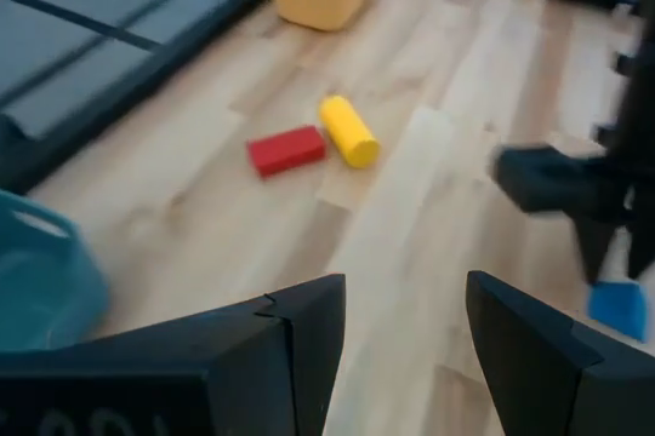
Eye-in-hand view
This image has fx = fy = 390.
Q1. Give the lateral move that would center the gripper on the yellow cylinder located at [349, 133]. Answer in inches. Digits only. Count right as positive.
A1. -1.0

Q2. From the wrist cam's point of view, where is the teal bin located at [43, 292] relative to the gripper's aim, horizontally and vertically, in inches? Digits only. Use signs: + is right and down.
A2. -8.6, +2.8

Q3. How far are the gripper fingertips from the red block located at [294, 149], in inches? Digits only.
A3. 9.2

